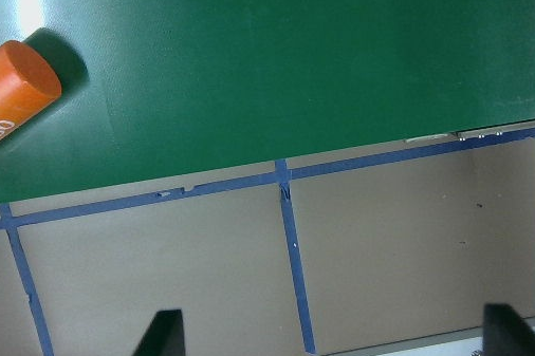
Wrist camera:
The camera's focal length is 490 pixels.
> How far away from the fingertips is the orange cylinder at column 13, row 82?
262 mm
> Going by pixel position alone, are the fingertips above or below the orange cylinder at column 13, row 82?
below
